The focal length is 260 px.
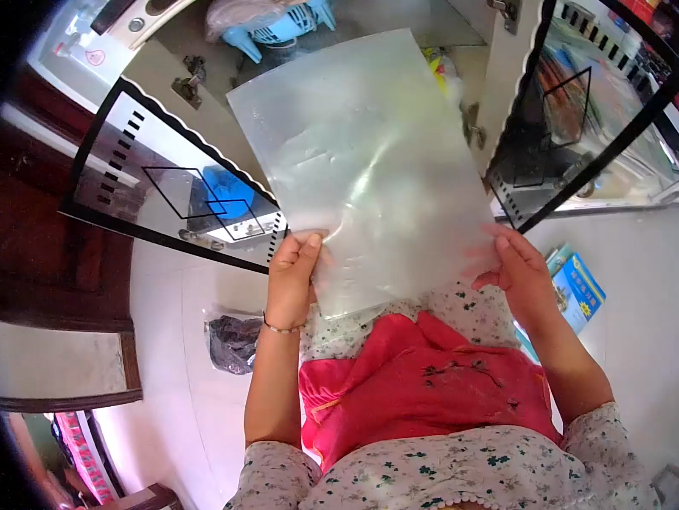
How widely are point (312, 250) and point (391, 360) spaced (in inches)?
8.64

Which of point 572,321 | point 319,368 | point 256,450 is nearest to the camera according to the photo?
point 256,450

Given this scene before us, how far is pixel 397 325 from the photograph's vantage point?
0.446m

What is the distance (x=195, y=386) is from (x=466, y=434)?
1.189m

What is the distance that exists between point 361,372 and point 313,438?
0.583ft

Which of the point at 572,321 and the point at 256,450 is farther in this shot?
the point at 572,321

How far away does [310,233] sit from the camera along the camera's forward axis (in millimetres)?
309

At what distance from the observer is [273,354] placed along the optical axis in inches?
11.78

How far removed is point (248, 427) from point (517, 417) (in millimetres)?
352

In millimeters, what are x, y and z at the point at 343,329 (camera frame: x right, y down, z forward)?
(6, 115, 394)

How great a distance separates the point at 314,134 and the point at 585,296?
912mm

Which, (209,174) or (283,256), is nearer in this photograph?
(283,256)

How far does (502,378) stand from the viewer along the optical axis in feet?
0.874

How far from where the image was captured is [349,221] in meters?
0.300

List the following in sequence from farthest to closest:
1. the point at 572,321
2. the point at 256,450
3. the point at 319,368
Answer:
1. the point at 572,321
2. the point at 319,368
3. the point at 256,450

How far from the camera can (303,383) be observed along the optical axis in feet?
1.324

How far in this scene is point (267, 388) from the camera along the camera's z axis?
29.6 centimetres

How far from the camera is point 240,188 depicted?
0.615 metres

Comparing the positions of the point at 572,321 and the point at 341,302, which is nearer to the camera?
the point at 341,302

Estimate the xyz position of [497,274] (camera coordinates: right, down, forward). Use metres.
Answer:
(0.189, 0.022, 0.271)

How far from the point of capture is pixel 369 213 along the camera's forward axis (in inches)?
11.49

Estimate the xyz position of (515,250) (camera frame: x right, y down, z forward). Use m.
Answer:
(0.186, -0.005, 0.232)

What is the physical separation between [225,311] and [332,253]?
830 mm
